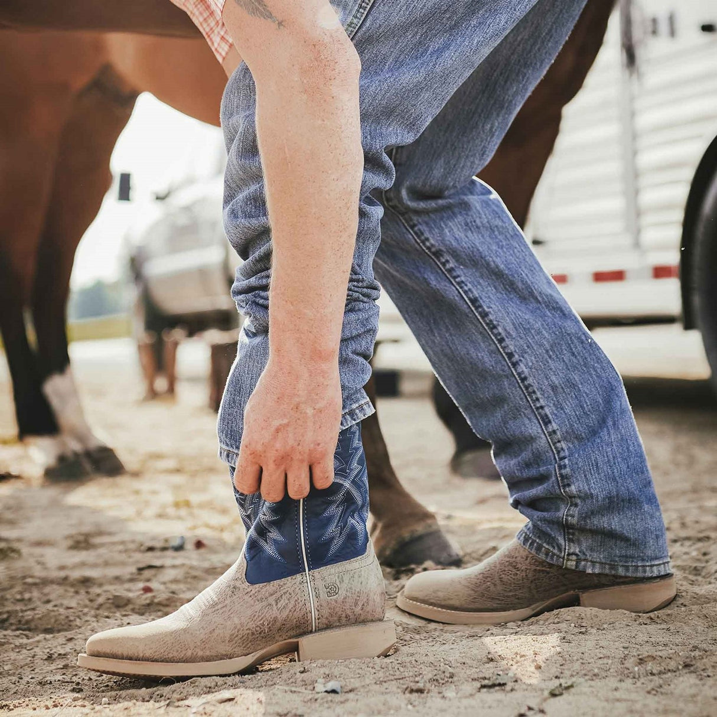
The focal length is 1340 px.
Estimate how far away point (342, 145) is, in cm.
117.8
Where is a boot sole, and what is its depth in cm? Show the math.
Location: (301, 646)
Opposite edges: (80, 665), (394, 637)
Apparent size = √((394 - 80)² + (665 - 637)²) = 315 px
Actual size ≈ 31.3 cm
Distance = focal length × actual size / apparent size = 1340 × 31.3 / 315 = 133.1 cm
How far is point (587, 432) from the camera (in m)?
1.415
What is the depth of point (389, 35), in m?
1.266
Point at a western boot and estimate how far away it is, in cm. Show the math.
Location: (273, 590)
Opposite edges: (103, 672), (365, 534)
Apparent size = √((365 - 103)² + (672 - 534)²) = 296 px
Actual size ≈ 29.3 cm
Distance = focal length × actual size / apparent size = 1340 × 29.3 / 296 = 132.6 cm
